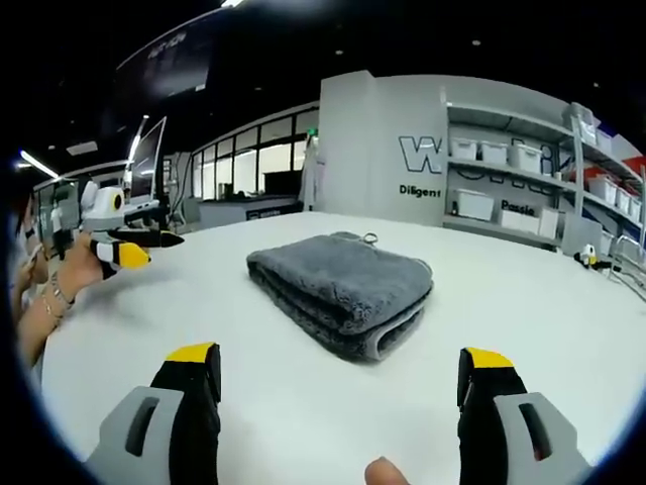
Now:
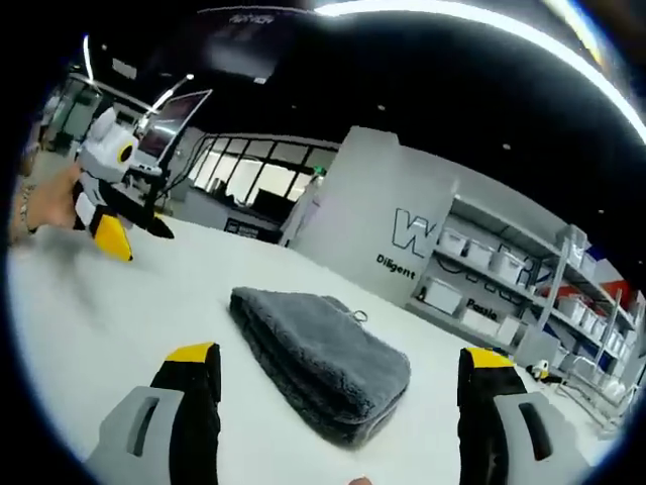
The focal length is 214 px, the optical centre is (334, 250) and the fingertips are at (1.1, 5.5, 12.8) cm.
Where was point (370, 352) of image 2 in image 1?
[379, 264]
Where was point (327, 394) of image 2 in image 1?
[329, 309]
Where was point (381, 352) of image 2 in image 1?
[390, 262]
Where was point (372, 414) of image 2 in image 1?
[375, 319]
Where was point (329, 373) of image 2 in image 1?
[323, 288]
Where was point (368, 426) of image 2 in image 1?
[378, 334]
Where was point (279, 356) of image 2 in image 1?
[290, 294]
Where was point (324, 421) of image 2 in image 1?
[335, 339]
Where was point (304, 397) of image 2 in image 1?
[314, 321]
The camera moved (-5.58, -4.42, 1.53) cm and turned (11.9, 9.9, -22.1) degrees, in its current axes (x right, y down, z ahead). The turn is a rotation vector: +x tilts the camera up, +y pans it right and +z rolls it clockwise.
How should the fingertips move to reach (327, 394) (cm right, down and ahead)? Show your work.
Match in image 1: (329, 309)
Lens distortion: significant, but it mostly cancels in the depth
Without the rotation = (329, 309) rotated by (-11.9, -9.9, 22.1) degrees = (257, 347)
Shift in x = 257 - 327 = -70 px
Pixels from centre = 257 - 334 = -77 px
Depth = (focal length * move right - pixels from centre * move ahead) / shift = (214 * (-5.58) - (-77) * 1.53) / (-70) = (-1194.12 - (-117.81)) / (-70) = -1076.31 / (-70) = 15.4 cm
Right of the camera ≈ -0.6 cm
Down from the camera ≈ 12.4 cm
Offset = (right, down, depth) - fingertips = (-0.6, 12.4, 15.4) - (1.1, 5.5, 12.8) = (-1.7, 6.9, 2.6) cm
Between the fingers? no
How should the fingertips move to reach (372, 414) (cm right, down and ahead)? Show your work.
Match in image 1: (375, 319)
Lens distortion: too large to triangulate
Depth by eye ≈ 13.4 cm
Right of the camera ≈ 3.2 cm
Down from the camera ≈ 13.3 cm
Offset = (right, down, depth) - fingertips = (3.2, 13.3, 13.4) - (1.1, 5.5, 12.8) = (2.1, 7.8, 0.6) cm
Between the fingers? no
